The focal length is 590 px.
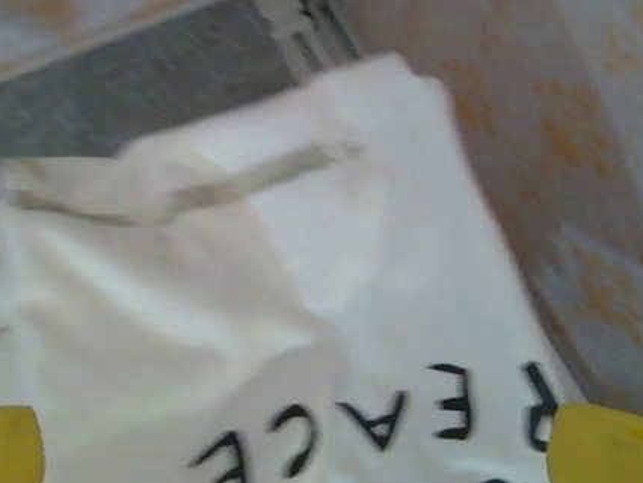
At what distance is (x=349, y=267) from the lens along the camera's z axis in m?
0.22

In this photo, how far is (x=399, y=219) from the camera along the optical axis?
214 millimetres

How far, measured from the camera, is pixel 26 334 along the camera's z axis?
0.616 feet

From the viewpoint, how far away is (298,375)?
0.717 feet

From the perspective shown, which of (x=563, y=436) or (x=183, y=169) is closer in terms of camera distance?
(x=563, y=436)

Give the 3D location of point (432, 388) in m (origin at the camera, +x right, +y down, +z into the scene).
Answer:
(0.038, 0.050, 0.206)

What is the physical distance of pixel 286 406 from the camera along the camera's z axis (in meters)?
0.21

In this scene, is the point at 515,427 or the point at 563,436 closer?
the point at 563,436

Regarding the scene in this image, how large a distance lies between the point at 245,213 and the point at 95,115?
0.784ft

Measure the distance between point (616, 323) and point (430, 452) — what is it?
0.16 metres

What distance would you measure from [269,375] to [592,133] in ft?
0.57

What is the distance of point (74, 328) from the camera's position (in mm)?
194

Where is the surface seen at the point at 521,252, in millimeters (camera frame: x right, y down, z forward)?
(126, 7, 380)

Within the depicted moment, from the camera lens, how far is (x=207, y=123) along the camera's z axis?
0.24 m

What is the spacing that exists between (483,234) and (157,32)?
0.34 m

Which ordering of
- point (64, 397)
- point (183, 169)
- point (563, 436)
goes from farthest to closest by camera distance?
point (183, 169) > point (64, 397) > point (563, 436)

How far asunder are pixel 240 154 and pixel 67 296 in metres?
0.08

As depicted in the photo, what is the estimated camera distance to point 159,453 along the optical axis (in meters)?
0.20

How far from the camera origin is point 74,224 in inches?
7.87

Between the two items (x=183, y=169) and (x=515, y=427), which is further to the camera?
(x=183, y=169)

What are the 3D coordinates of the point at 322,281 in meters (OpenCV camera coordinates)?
(0.000, 0.015, 0.227)

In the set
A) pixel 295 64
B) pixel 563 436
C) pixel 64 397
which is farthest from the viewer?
pixel 295 64

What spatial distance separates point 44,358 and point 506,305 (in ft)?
0.50
